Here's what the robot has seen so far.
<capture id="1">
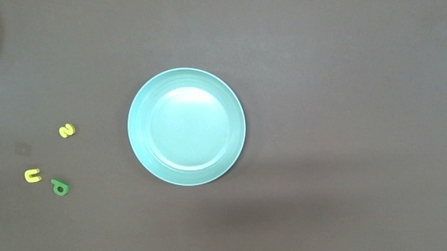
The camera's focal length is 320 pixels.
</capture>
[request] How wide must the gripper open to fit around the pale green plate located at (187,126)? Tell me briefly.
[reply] The true width of the pale green plate located at (187,126) is 201mm.
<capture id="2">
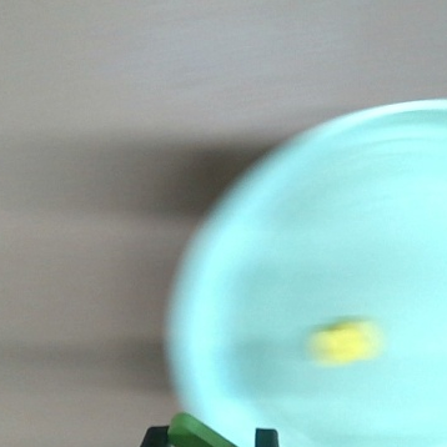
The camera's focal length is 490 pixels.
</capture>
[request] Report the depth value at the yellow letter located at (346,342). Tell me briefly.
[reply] The z-distance from the camera to the yellow letter located at (346,342) is 225mm.
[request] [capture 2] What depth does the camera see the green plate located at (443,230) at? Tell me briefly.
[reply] The green plate located at (443,230) is at a depth of 213mm.
